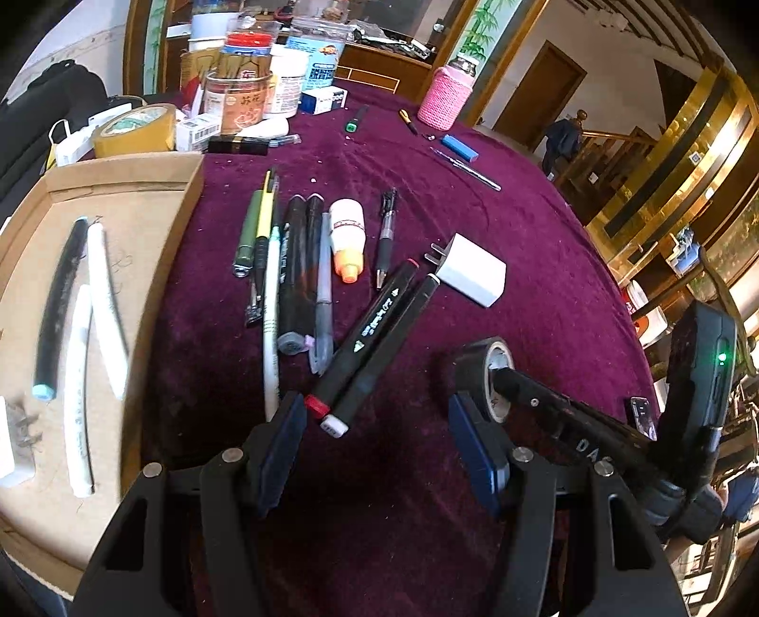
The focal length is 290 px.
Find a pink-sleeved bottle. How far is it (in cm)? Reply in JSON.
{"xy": [446, 100], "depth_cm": 44.7}
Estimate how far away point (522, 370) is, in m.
0.224
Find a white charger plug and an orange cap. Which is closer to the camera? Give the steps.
White charger plug: at (470, 271), depth ≈ 22.7 cm
Orange cap: at (348, 264), depth ≈ 20.1 cm
Depths: 20.1 < 22.7
Closer: orange cap
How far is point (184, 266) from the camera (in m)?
0.170
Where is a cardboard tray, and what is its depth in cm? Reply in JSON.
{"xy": [157, 200], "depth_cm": 17.9}
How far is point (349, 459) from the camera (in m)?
0.145
